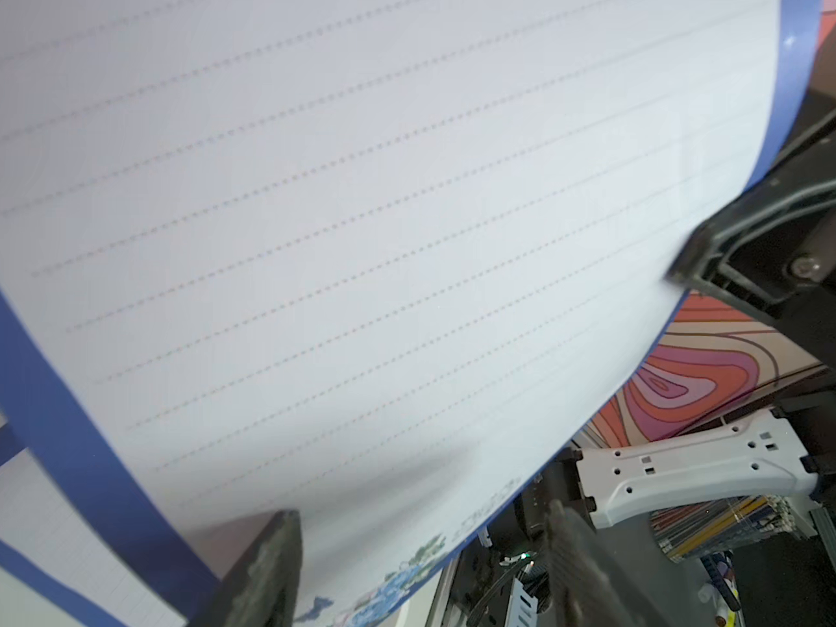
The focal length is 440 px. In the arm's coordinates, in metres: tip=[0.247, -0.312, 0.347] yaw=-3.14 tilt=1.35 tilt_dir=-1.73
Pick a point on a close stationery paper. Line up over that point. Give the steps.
Close stationery paper: at (291, 178)
Going straight down, the gripper lands at: (340, 581)
Offset right in the picture ≈ -0.056 m
Offset up in the picture ≈ 0.019 m
Picture right, in the arm's axes = (cos(yaw), sin(yaw)) = (cos(-3.14), sin(-3.14)) = (-1.000, -0.002)
Picture up, in the arm's axes = (-sin(yaw), cos(yaw)) = (0.002, -1.000)
Move = offset right · picture right + offset up · picture up = -0.056 · (-1.000, -0.002) + 0.019 · (0.002, -1.000) = (0.056, -0.019) m
New position = tip + move = (0.247, -0.312) + (0.056, -0.019) = (0.303, -0.331) m
Length of the move = √(0.056² + (-0.019)²) = 0.059 m
Already lined up (within 0.02 m)? 0.059 ≥ 0.02, so no
